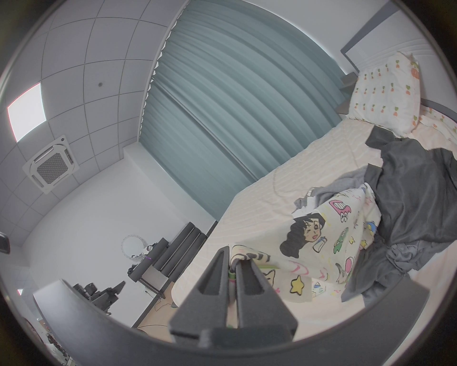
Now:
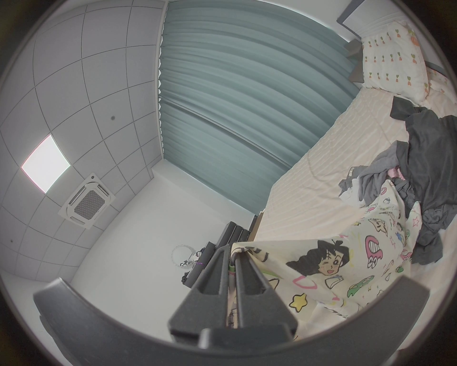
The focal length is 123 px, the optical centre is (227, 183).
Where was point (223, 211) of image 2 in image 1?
[184, 210]
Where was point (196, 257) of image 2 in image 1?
[146, 251]
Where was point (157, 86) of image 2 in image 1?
[154, 67]
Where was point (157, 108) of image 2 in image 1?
[146, 88]
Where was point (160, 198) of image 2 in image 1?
[123, 181]
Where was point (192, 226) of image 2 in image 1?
[150, 218]
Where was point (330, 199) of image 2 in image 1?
[283, 215]
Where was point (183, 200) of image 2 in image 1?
[147, 189]
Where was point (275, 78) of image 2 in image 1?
[264, 91]
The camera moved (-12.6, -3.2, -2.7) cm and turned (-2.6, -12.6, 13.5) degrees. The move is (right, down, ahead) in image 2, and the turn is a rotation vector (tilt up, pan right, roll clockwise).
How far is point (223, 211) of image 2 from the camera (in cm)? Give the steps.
Same point in image 1: (184, 210)
Lens distortion: small
Without the rotation = (184, 210) rotated by (2.6, 12.6, -13.5) degrees = (219, 209)
Parallax in x = 219 - 223 = -4 px, too small to triangulate
Depth by eye: about 283.8 cm
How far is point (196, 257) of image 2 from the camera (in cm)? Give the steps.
Same point in image 1: (146, 251)
Lens distortion: too large to triangulate
Depth by eye: about 224.5 cm
